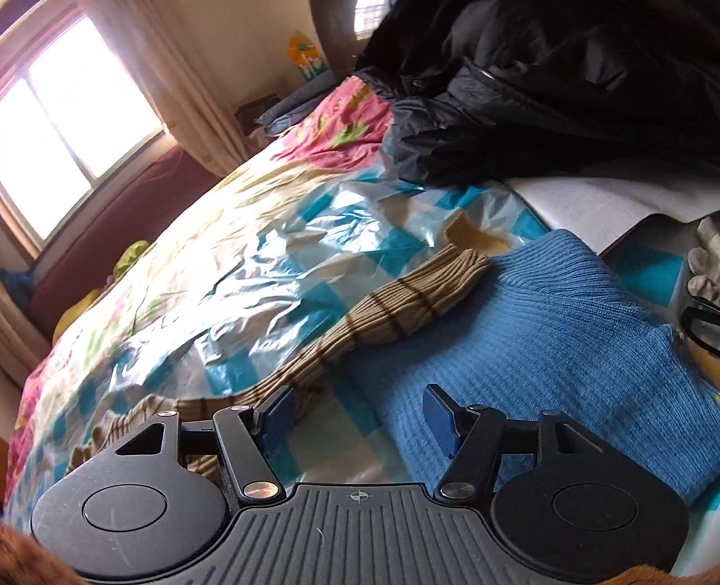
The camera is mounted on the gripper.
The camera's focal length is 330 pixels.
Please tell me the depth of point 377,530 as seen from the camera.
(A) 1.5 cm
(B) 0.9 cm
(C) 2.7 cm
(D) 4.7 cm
D

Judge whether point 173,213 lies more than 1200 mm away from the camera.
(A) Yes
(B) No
A

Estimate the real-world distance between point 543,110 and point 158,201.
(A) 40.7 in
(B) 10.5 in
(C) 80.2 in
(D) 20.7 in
C

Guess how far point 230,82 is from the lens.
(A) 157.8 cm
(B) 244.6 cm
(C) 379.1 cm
A

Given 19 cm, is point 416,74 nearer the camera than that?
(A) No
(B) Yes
A

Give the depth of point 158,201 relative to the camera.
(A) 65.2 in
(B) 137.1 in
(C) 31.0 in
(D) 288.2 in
A

